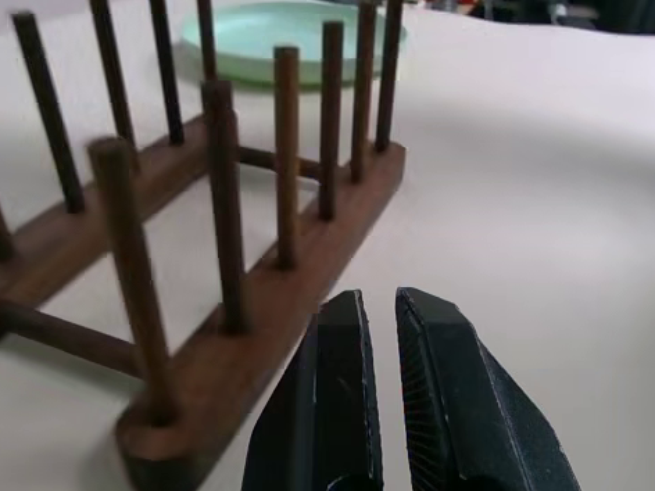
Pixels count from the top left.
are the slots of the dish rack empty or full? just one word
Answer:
empty
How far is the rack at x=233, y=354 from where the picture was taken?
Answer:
6.8 inches
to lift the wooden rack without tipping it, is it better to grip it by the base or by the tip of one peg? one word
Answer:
base
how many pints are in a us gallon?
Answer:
there are 8 pints in a us gallon.
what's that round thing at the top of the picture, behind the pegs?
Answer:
it's a pale green plate or shallow dish.
